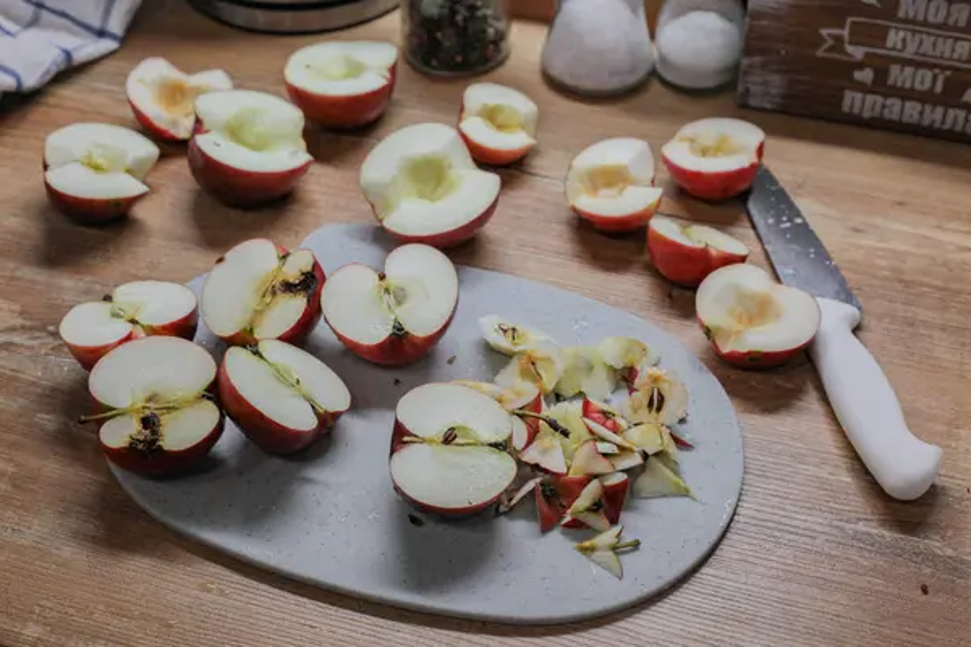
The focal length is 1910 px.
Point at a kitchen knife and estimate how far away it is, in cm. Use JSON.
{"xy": [843, 348], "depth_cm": 100.3}
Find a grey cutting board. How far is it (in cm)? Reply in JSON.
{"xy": [466, 555], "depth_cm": 93.1}
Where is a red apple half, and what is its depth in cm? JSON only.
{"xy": [428, 186], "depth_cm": 109.7}
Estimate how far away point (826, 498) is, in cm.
96.1
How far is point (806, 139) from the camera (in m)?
1.169
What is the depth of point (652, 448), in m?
0.958
